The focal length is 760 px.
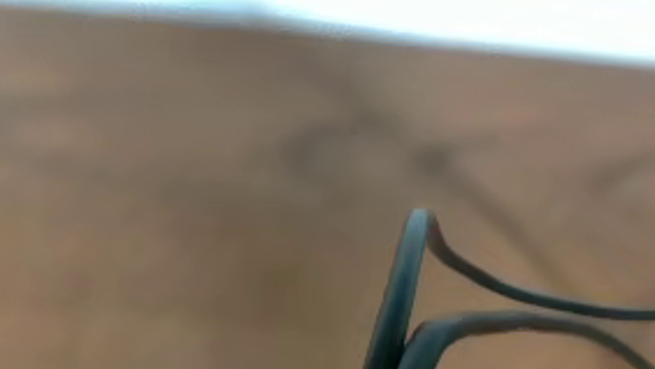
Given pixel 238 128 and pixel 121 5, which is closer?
pixel 238 128

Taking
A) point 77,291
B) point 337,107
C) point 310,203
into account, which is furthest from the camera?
point 337,107

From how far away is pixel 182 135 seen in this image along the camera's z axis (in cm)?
47.3

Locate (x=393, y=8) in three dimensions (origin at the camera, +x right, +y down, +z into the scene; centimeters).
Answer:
(4.4, -11.4, 50.4)

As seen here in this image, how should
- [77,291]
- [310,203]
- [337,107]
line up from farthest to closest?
[337,107] → [310,203] → [77,291]

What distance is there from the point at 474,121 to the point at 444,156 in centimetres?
3.4

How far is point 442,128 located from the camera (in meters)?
0.49

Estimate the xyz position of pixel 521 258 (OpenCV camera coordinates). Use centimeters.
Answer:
(11.8, 4.6, 45.5)

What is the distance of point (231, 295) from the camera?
0.43m

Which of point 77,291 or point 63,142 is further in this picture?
point 63,142

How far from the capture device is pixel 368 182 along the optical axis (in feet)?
1.54

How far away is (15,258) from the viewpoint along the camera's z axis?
42.9cm

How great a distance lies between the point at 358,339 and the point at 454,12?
22.6 cm

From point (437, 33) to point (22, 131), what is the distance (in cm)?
27.4

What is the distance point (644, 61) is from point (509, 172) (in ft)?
0.46

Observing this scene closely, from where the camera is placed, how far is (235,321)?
42.3cm

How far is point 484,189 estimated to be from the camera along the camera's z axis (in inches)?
18.65

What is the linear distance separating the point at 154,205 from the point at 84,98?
0.280 feet

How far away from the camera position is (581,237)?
0.46 meters

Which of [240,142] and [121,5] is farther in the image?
[121,5]

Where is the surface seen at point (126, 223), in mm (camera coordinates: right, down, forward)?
(-117, 24, 444)

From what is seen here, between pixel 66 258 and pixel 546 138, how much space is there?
30.7 centimetres

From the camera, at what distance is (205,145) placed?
47.1 cm
